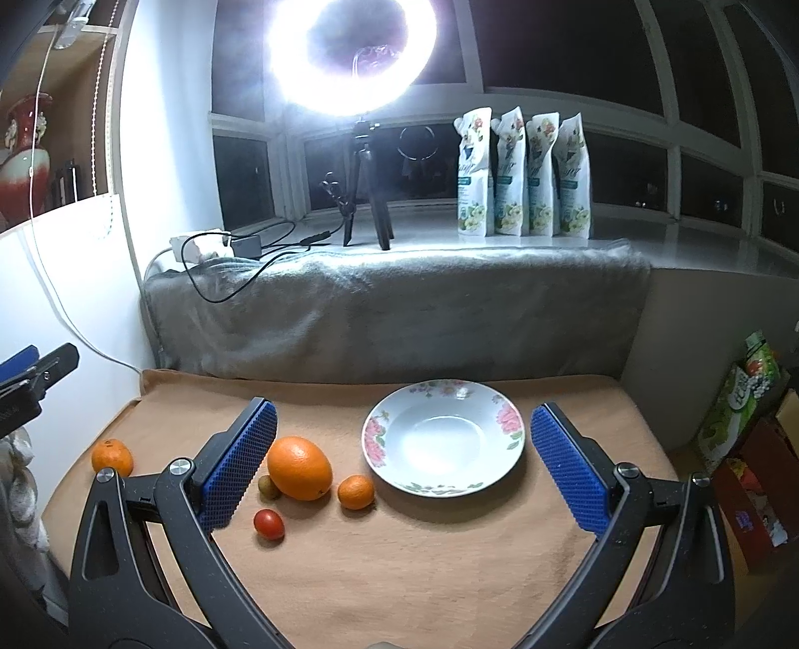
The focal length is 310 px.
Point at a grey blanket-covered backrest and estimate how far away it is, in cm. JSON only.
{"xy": [478, 314], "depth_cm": 37.0}
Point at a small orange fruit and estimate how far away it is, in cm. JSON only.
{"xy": [356, 492], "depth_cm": 25.7}
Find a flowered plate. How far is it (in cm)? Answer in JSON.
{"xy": [445, 438], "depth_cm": 33.9}
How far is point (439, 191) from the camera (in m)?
1.068
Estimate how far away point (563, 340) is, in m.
0.371
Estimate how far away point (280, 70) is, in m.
0.350
